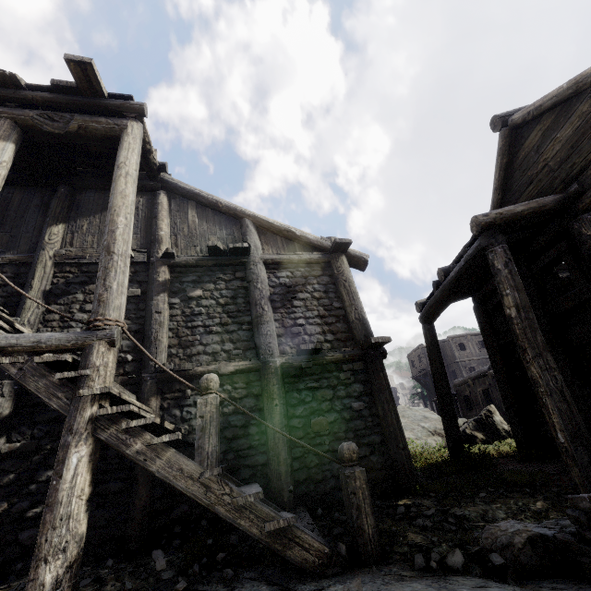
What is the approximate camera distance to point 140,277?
7191 mm

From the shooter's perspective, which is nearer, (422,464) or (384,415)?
(384,415)

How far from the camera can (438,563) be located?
3.36 meters

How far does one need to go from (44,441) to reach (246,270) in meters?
5.19

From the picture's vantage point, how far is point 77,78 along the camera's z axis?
5.96 m

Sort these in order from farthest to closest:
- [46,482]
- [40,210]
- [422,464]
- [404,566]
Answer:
1. [422,464]
2. [40,210]
3. [46,482]
4. [404,566]

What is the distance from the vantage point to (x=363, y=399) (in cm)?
660

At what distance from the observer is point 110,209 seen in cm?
533

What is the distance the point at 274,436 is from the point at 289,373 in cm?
132

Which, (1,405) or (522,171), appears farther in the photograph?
(522,171)

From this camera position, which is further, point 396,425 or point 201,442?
point 396,425

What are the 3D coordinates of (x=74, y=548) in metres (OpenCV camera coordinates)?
(-2.34, 2.69, 3.13)

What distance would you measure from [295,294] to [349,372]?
7.72ft

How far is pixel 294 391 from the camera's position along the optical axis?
21.0 ft

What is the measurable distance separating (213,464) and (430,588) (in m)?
2.57

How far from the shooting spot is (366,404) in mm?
6562

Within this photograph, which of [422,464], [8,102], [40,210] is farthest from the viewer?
[422,464]

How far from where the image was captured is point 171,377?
6.10m

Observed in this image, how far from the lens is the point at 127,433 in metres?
3.71

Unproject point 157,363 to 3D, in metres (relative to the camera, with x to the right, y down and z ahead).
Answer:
(-2.00, 0.98, 4.27)

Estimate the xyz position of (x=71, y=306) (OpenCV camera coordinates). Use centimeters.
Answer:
(-496, 24, 655)

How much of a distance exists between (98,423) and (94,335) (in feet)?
3.88

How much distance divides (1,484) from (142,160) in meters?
7.39
